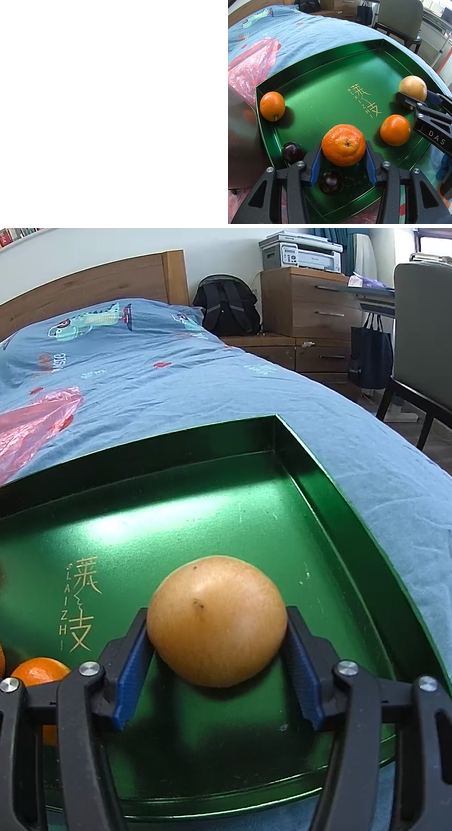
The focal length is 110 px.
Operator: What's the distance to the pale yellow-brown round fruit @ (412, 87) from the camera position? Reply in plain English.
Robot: I'd say 0.125 metres.
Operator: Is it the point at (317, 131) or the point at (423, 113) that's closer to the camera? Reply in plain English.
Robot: The point at (423, 113) is nearer.
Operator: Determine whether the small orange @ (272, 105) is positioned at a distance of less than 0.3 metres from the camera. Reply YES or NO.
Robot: YES.
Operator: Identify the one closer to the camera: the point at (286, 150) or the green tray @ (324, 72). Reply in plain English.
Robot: The nearer one is the point at (286, 150).
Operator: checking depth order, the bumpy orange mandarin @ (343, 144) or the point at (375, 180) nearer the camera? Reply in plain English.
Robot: The point at (375, 180), I think.
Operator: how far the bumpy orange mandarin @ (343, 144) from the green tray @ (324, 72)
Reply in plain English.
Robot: Straight line: 0.138 metres.
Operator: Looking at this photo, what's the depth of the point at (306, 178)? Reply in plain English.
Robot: I'd say 0.061 metres.
